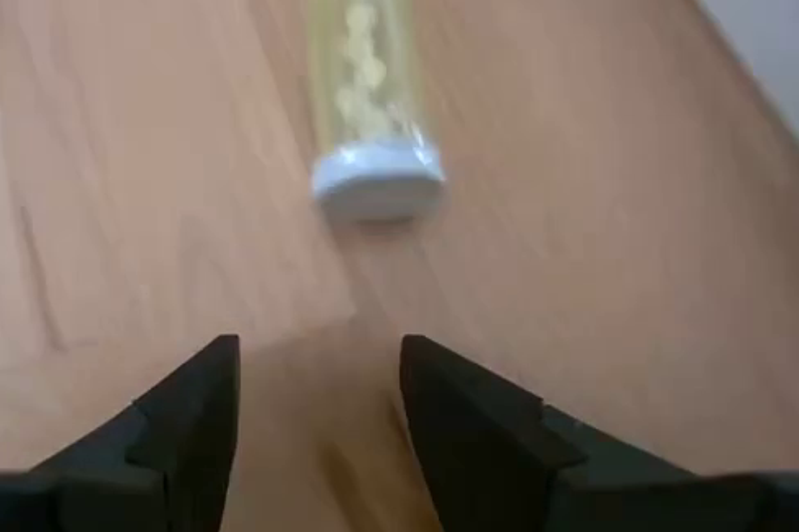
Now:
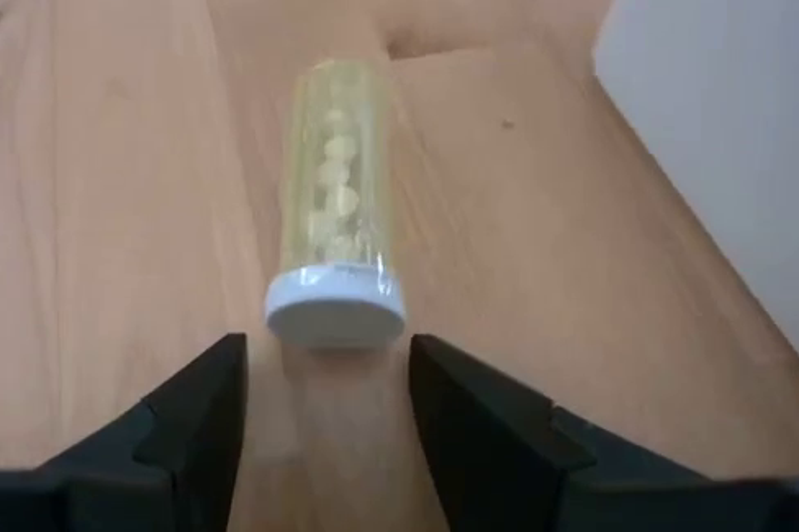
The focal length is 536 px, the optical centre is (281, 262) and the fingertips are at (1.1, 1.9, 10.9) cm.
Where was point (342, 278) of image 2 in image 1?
[379, 153]
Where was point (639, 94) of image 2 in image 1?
out of view
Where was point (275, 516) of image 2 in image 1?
[343, 368]
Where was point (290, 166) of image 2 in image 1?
[313, 39]
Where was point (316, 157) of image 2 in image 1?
[339, 27]
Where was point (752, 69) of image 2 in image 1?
out of view
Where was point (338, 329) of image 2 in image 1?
[379, 205]
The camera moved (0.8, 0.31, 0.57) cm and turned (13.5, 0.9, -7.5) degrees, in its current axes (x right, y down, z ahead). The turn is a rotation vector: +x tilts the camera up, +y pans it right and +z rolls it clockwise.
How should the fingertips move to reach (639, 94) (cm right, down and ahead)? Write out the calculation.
Same point in image 1: out of view, so can't triangulate
Estimated depth ≈ 12.9 cm
Right of the camera = (x - centre x) · depth / focal length = (639 - 281) · 12.9 / 536 = 8.6 cm
Down from the camera = (y - centre y) · depth / focal length = (94 - 262) · 12.9 / 536 = -4.0 cm
Offset = (right, down, depth) - fingertips = (8.6, -4.0, 12.9) - (1.1, 1.9, 10.9) = (7.5, -5.9, 2.0) cm
Is that point where the fingertips would close? no
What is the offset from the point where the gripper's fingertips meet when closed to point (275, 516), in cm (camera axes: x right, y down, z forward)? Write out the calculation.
Same point in image 1: (343, 368)
Lens distortion: small
Without the rotation = (343, 368) rotated by (-13.5, -0.9, 7.5) degrees = (315, 515)
Shift in x = 315 - 275 = 40 px
Pixels from centre = 315 - 281 = 34 px
Depth = (focal length · move right - pixels from centre · move ahead) / shift = (536 · 0.8 - 34 · 0.57) / 40 = (428.8 - 19.38) / 40 = 409.42 / 40 = 10.2 cm
Right of the camera = (x - centre x) · depth / focal length = (275 - 281) · 10.2 / 536 = -0.1 cm
Down from the camera = (y - centre y) · depth / focal length = (516 - 262) · 10.2 / 536 = 4.8 cm
Offset = (right, down, depth) - fingertips = (-0.1, 4.8, 10.2) - (1.1, 1.9, 10.9) = (-1.2, 2.9, -0.7) cm
Is that point where the fingertips would close? no
